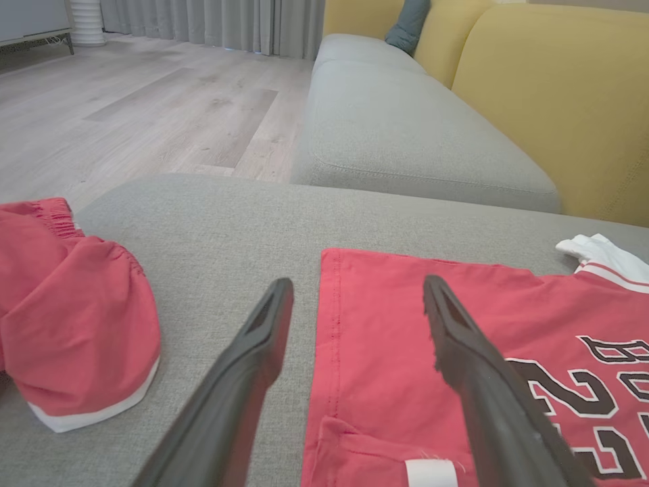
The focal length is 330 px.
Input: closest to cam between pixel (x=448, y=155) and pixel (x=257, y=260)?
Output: pixel (x=257, y=260)
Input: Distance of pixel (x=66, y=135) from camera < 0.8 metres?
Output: no
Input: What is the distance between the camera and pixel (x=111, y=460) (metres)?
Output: 0.181 metres
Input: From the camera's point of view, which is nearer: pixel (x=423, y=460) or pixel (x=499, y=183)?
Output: pixel (x=423, y=460)
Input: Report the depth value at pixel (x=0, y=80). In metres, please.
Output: 1.850 metres
